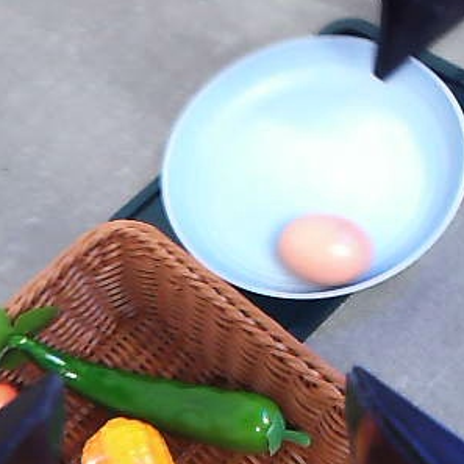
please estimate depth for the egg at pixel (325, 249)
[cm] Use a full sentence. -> The distance from the camera to the egg at pixel (325, 249) is 44 centimeters.
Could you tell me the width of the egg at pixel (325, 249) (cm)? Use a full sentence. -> The real-world width of the egg at pixel (325, 249) is close to 6 centimeters.
